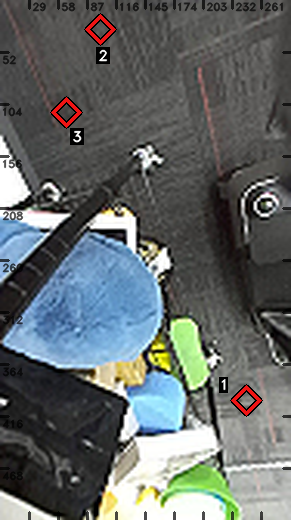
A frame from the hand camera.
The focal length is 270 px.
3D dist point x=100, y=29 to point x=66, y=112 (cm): 25
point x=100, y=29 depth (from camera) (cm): 78
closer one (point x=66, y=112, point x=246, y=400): point x=66, y=112
